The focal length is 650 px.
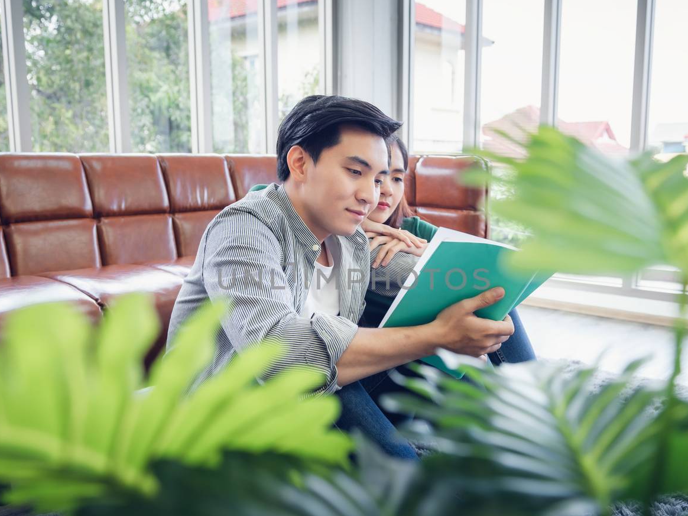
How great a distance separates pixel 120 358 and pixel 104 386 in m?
0.02

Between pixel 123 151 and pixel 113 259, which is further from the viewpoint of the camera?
pixel 123 151

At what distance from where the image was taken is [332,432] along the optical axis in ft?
1.33

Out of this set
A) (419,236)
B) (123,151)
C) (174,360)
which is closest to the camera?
(174,360)

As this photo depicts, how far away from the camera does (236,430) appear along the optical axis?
0.37 m

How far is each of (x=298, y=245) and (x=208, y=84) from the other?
324 centimetres

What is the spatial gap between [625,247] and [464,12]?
16.0 feet

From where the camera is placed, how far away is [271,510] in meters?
0.31

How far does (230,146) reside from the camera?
458cm

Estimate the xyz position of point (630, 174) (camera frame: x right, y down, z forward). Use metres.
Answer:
(0.17, -0.05, 0.38)

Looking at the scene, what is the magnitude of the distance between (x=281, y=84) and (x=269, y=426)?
4741mm

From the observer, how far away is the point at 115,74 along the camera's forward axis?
3906 mm

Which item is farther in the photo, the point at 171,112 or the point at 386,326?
the point at 171,112

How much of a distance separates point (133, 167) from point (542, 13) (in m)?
2.88

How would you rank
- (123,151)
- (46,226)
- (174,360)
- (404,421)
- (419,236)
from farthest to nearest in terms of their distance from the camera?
(123,151) → (46,226) → (419,236) → (404,421) → (174,360)

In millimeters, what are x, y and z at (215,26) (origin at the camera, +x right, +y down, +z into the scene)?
(-864, -1554, 4419)

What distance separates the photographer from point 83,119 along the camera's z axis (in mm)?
3795

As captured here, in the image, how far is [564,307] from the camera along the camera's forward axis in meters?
4.13

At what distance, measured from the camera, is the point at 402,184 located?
89.2 inches

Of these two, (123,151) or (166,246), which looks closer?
(166,246)

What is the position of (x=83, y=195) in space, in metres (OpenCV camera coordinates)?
(-1.12, -0.27, 2.81)

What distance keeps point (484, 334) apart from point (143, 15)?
357cm

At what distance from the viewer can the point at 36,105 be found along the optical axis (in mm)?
3588
